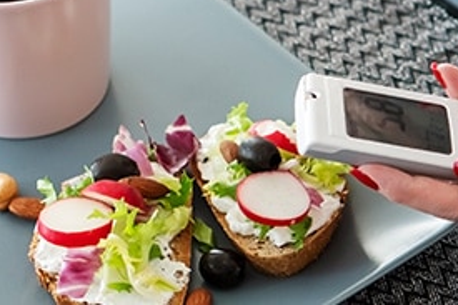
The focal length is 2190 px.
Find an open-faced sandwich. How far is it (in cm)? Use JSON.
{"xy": [270, 192], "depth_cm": 84.9}
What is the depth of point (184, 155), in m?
0.868
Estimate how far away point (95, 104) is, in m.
0.904
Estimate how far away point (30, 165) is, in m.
0.878
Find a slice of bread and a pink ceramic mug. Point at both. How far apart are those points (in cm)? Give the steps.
Slice of bread: pixel (268, 249), depth ~ 83.9 cm
Pink ceramic mug: pixel (14, 5), depth ~ 81.2 cm
Offset in the image plane ~ 13.1 cm
Depth offset = 83.9 - 81.2 = 2.7 cm
Total distance = sqrt(offset in the image plane**2 + depth offset**2) = sqrt(13.1**2 + 2.7**2) = 13.4 cm
